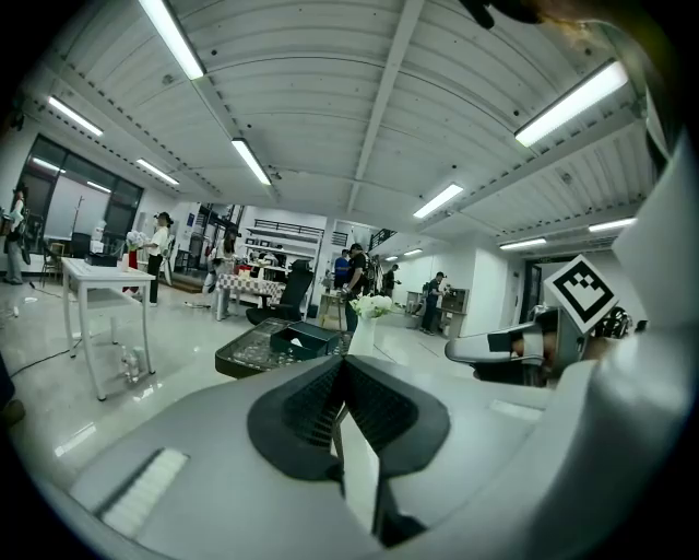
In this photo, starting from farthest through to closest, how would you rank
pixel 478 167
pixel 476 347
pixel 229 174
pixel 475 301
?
pixel 475 301, pixel 229 174, pixel 478 167, pixel 476 347

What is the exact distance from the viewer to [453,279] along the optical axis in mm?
4250

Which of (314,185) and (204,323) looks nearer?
(204,323)

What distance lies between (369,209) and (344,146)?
2.088m

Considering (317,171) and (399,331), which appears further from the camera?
(399,331)

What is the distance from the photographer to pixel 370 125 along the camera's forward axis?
4.680 ft

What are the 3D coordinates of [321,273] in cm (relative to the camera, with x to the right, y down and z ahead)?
(-62.4, -11.1, 413.9)

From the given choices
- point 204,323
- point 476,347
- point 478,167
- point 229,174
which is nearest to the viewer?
point 476,347

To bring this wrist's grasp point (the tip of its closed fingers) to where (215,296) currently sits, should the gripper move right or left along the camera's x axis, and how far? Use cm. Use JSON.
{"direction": "left", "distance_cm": 245.6}

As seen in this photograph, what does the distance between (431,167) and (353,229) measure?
3437mm

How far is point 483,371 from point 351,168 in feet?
10.163

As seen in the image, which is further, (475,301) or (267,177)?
(475,301)

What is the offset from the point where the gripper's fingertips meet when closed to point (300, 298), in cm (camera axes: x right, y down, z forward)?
(-51.7, 16.8, 169.7)

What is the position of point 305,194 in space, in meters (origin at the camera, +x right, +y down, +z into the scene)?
(-0.987, -2.030, 3.664)

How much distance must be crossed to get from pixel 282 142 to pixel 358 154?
1.186 metres

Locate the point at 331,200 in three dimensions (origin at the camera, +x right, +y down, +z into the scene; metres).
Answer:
(-0.366, -1.923, 3.854)

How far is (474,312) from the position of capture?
356.6 cm

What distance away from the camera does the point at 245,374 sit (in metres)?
0.484

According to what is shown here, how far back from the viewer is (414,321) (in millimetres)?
4457

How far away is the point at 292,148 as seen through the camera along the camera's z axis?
212.5 centimetres

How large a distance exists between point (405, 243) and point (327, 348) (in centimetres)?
511.5

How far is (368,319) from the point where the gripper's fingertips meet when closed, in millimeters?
485

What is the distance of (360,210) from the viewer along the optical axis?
13.570ft

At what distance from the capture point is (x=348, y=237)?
17.430ft

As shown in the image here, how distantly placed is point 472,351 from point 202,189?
18.289 ft

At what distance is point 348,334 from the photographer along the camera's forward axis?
1.093 m

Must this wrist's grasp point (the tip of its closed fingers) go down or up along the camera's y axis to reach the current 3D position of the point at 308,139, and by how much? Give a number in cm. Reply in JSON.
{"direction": "up", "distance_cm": 204.4}
